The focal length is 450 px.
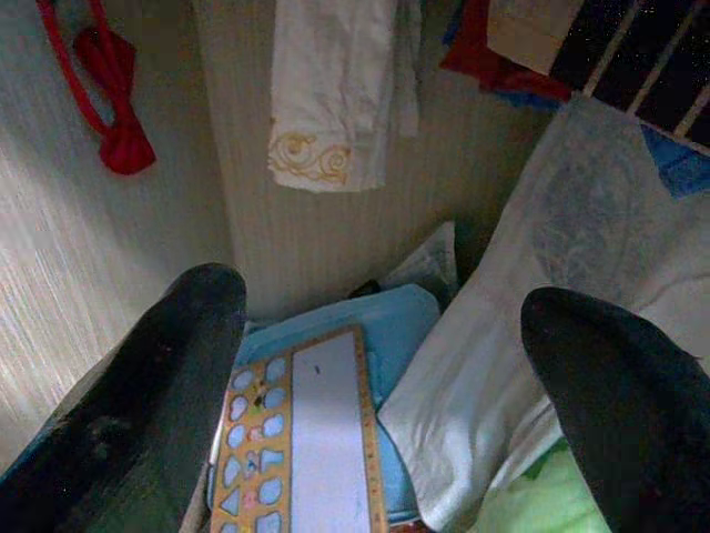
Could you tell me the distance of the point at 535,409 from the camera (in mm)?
333

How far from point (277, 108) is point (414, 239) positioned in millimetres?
346

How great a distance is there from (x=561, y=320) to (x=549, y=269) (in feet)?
0.991

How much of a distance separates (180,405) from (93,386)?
0.45 inches

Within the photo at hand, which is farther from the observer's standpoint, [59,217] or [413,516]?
[413,516]

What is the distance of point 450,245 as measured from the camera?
1.903 ft

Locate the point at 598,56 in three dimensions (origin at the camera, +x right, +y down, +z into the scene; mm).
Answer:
(95, -82, 176)

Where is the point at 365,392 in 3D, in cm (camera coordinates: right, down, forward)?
(0.9, 14.4, 51.7)

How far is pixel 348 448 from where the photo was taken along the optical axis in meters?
0.468

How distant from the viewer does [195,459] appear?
0.244ft

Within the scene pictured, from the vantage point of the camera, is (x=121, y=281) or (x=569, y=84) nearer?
(x=569, y=84)

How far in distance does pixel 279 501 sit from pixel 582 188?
402 mm

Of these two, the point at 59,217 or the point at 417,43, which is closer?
the point at 59,217

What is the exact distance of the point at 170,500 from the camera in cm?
6.5

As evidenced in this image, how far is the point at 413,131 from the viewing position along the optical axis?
52.3 centimetres

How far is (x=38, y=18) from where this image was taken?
0.868 feet

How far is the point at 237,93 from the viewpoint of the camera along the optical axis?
511 millimetres

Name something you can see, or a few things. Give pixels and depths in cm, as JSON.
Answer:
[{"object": "stencil ruler board", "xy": [301, 443], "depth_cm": 49.7}]
